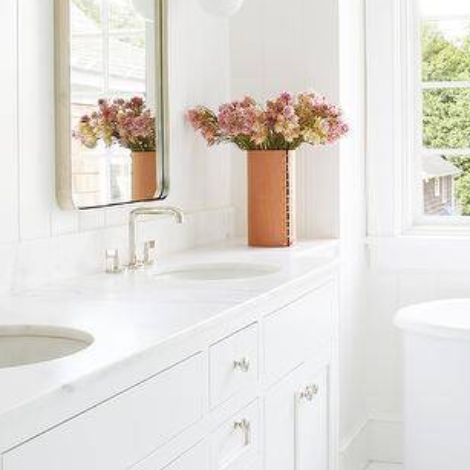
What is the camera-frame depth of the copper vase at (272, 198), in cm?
337.9
